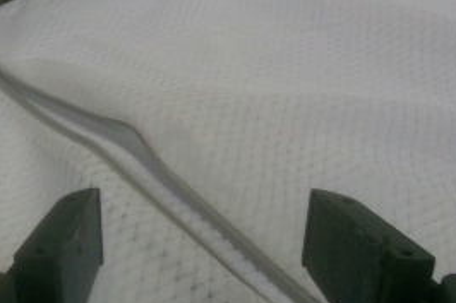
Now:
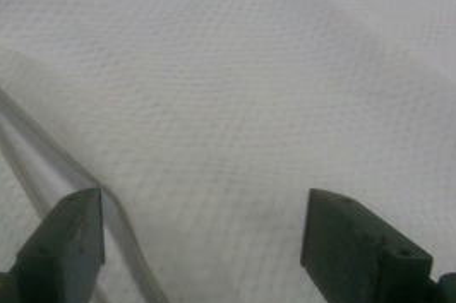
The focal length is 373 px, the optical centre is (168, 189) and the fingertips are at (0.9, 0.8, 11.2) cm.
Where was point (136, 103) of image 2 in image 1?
[134, 72]
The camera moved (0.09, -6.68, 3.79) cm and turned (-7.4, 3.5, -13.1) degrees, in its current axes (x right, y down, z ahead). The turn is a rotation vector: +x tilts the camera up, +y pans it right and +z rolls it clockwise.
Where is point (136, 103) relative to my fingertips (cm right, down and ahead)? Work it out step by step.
Same point in image 1: (134, 72)
Lens distortion: small
Without the rotation = (134, 72) rotated by (7.4, -3.5, 13.1) degrees = (143, 8)
Shift in y = 8 - 103 = -95 px
Pixels from centre = 8 - 189 = -181 px
Depth = (focal length · move down - pixels from centre · move ahead) / shift = (373 · (-6.68) - (-181) · 3.79) / (-95) = (-2491.64 - (-685.99)) / (-95) = -1805.65 / (-95) = 19.0 cm
Right of the camera = (x - centre x) · depth / focal length = (136 - 168) · 19.0 / 373 = -1.6 cm
Down from the camera = (y - centre y) · depth / focal length = (103 - 189) · 19.0 / 373 = -4.4 cm
From the fingertips = (right, down, depth) - fingertips = (-1.6, -4.4, 19.0) - (0.9, 0.8, 11.2) = (-2.5, -5.2, 7.8) cm
If I closed now, would that point be between the fingertips? no
